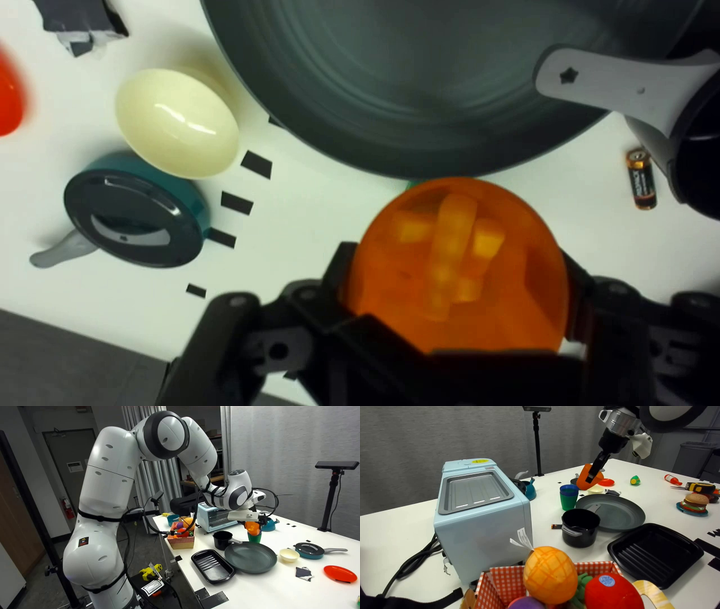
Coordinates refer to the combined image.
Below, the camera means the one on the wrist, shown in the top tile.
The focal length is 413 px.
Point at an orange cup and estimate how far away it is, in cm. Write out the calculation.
Location: (500, 315)
Endpoints: (351, 266), (566, 265)
Apparent span = √((566 - 351)² + (266 - 265)²) = 215 px
True span ≈ 7.4 cm
Depth = focal length × true span / apparent span = 413 × 7.4 / 215 = 14.2 cm
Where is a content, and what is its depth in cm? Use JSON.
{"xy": [452, 226], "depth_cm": 14.1}
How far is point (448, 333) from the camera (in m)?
0.15
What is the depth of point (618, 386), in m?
0.07
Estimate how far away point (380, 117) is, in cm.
28.2
